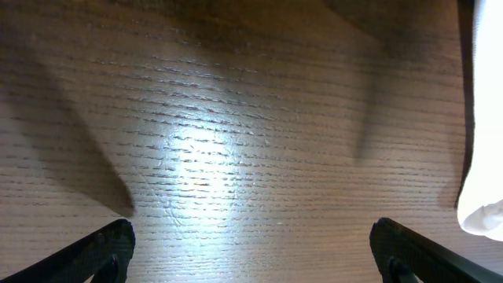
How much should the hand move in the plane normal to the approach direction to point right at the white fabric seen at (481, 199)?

right: 0.135 m, down: 0.024 m

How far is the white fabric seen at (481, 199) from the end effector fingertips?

0.146 m

